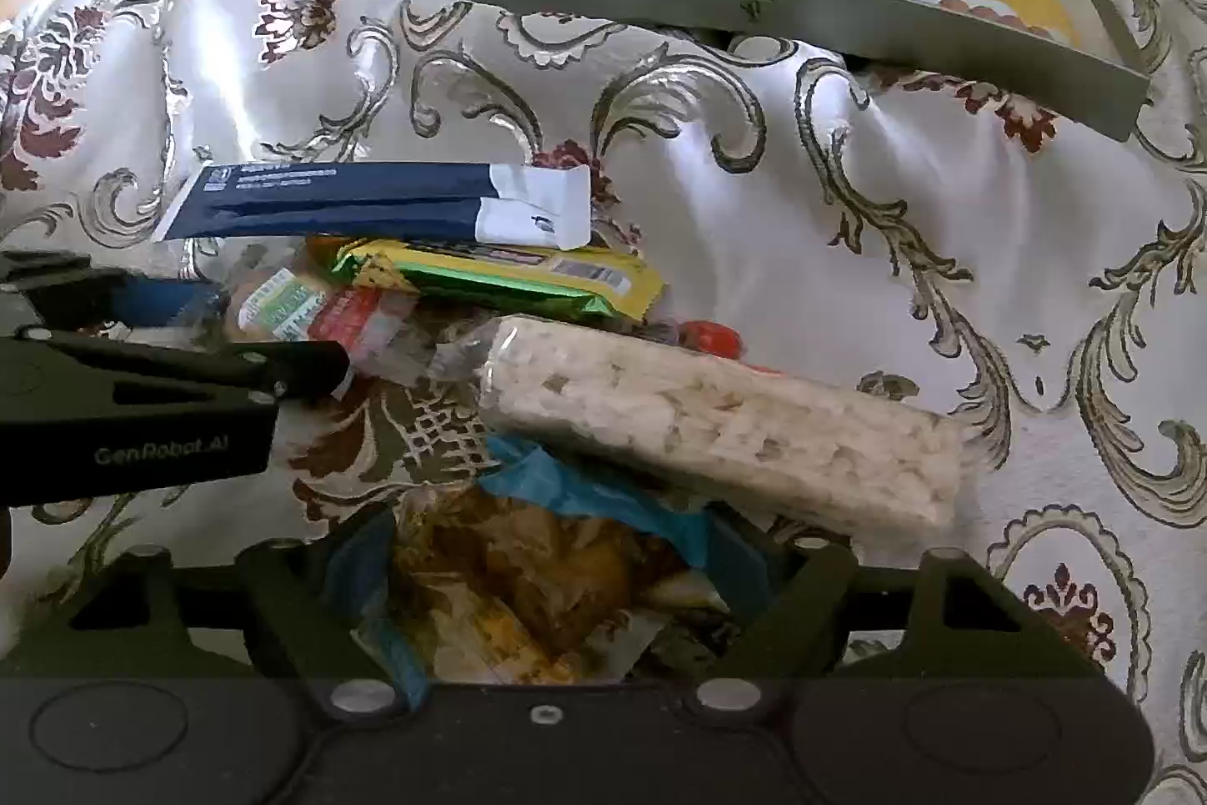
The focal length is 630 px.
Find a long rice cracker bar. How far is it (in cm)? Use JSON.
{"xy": [716, 433], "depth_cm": 14.2}
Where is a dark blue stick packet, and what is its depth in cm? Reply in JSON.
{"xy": [373, 203], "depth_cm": 21.9}
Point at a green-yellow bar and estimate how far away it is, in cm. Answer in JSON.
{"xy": [503, 287], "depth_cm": 19.3}
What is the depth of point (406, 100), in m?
0.266
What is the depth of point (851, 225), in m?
0.208
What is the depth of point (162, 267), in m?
0.260
